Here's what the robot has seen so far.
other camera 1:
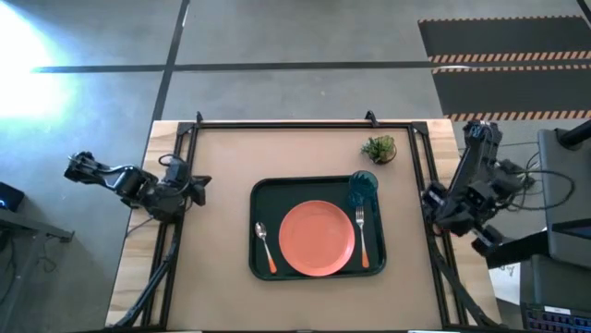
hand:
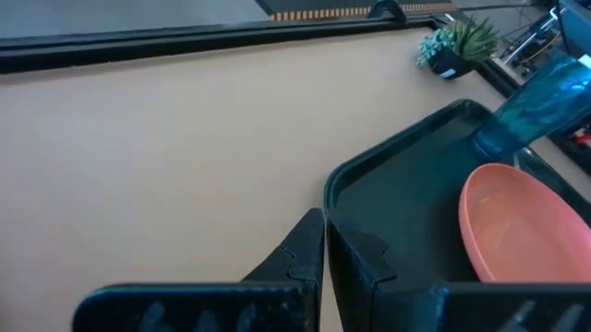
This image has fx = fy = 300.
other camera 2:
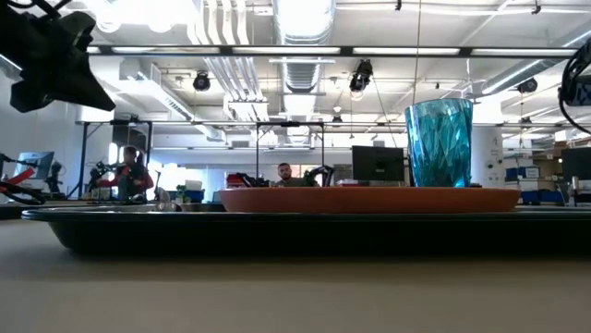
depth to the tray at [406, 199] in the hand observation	0.390 metres
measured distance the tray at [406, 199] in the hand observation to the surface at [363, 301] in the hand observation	0.348 metres
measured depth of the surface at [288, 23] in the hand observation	0.492 metres
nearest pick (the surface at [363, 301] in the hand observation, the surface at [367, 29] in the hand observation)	the surface at [363, 301] in the hand observation
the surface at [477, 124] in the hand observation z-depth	0.569 metres
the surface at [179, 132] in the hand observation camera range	0.318 metres
